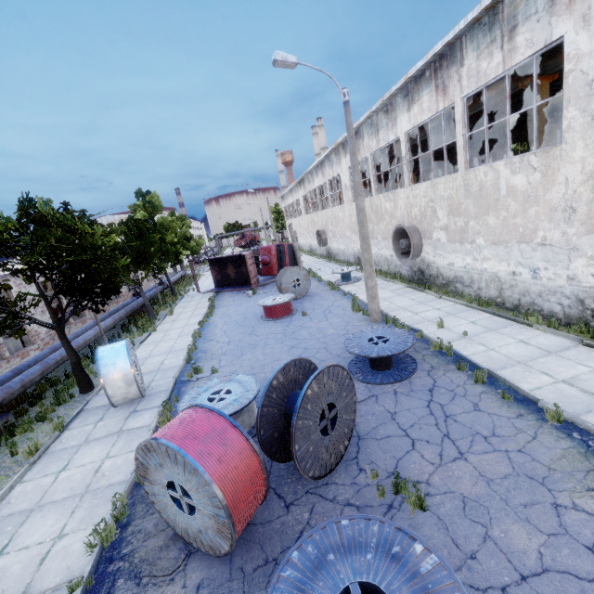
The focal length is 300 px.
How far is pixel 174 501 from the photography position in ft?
15.5

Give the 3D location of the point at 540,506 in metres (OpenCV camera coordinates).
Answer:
(3.63, 3.12, 4.43)

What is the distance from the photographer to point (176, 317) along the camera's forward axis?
2053 centimetres

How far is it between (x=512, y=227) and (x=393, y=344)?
6340 millimetres

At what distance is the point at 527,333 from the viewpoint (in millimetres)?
9367

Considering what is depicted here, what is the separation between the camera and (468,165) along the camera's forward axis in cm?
1180

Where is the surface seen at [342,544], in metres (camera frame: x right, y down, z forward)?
(0.55, 3.02, 3.63)

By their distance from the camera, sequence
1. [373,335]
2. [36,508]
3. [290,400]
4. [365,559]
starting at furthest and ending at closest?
[373,335]
[36,508]
[290,400]
[365,559]

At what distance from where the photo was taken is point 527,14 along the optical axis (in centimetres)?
835

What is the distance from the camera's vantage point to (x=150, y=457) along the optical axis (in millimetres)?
4574

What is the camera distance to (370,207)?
20719 mm

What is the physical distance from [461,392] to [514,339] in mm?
3471

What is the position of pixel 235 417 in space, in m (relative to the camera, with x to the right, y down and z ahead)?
(-1.46, 2.84, 7.02)

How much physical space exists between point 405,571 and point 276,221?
246 ft

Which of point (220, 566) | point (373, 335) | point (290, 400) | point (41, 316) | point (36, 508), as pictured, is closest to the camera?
point (220, 566)

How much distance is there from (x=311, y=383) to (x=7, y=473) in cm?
855

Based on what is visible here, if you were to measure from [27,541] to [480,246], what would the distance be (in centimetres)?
1543

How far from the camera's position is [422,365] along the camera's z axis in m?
8.77

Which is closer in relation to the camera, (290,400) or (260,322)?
(290,400)

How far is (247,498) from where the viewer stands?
14.2ft

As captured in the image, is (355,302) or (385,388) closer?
(385,388)

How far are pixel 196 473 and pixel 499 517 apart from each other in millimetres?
4467

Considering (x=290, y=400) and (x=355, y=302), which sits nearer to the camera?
(x=290, y=400)
